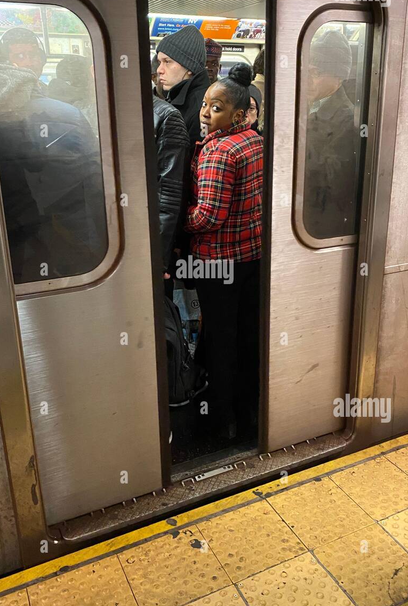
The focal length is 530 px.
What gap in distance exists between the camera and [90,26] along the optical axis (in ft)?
6.12

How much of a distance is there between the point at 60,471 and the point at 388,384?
1.84 metres

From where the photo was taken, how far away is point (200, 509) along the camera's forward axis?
8.52 feet

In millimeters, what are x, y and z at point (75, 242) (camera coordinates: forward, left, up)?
(2089, 509, 241)

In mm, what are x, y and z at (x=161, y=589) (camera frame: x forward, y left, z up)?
(2171, 174, -1169)

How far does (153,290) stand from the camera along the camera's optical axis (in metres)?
2.31

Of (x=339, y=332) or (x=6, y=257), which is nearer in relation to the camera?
(x=6, y=257)

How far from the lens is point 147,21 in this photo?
197 cm

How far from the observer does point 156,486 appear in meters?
2.63

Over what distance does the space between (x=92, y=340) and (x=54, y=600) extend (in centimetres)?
104

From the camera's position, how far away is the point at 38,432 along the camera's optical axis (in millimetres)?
2224

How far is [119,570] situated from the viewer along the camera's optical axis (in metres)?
2.26

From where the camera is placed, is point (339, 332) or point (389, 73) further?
point (339, 332)

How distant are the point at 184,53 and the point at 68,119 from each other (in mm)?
1221

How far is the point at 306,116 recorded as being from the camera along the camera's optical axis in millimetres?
2389

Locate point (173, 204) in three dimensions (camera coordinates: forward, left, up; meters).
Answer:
(2.63, 0.15, 0.49)

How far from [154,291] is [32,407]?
701 mm

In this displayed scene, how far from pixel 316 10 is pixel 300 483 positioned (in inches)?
89.1

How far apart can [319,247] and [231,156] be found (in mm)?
634

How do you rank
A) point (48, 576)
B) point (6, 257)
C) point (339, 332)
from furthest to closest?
1. point (339, 332)
2. point (48, 576)
3. point (6, 257)

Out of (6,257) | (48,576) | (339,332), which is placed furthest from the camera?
(339,332)

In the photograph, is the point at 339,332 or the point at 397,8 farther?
the point at 339,332

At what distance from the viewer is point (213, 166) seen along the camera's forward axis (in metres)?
2.61
